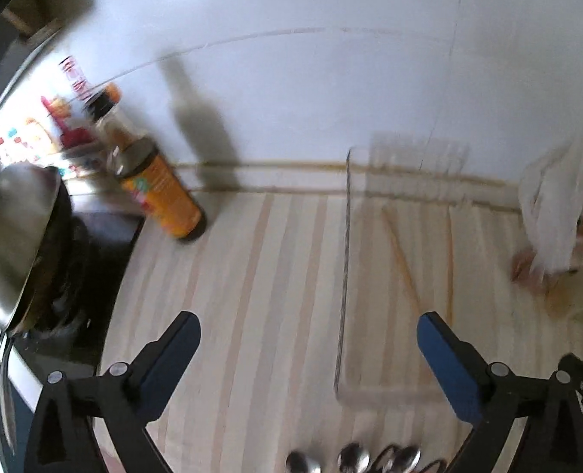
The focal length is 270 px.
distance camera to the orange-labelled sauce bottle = 26.2 centimeters
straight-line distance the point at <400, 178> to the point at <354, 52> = 18.0 centimeters
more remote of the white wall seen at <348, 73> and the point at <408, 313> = the point at <408, 313>
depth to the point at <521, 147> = 21.7 centimeters
